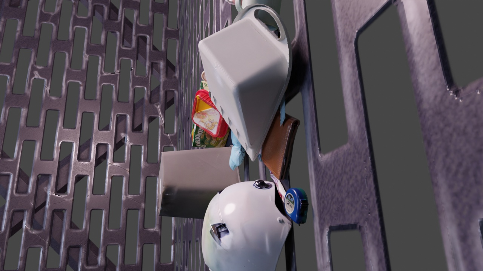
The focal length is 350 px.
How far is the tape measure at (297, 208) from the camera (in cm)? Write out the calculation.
Edges: (298, 188), (298, 225)
True size parallel to the image plane: about 6.3 cm
Size in pixels = 225 - 188 = 37 px
Distance from the camera = focal length * true size / size in pixels = 350 * 6.3 / 37 = 59.6 cm
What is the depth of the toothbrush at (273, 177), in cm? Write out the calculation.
Edges: (259, 154), (285, 197)
True size parallel to the image plane: about 10.4 cm
Size in pixels = sqrt((285 - 259)^2 + (197 - 154)^2) = 50 px
Distance from the camera = focal length * true size / size in pixels = 350 * 10.4 / 50 = 72.8 cm
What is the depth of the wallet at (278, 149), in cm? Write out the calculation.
Edges: (289, 115), (276, 177)
True size parallel to the image plane: about 12.5 cm
Size in pixels = sqrt((289 - 276)^2 + (177 - 115)^2) = 63 px
Distance from the camera = focal length * true size / size in pixels = 350 * 12.5 / 63 = 69.4 cm
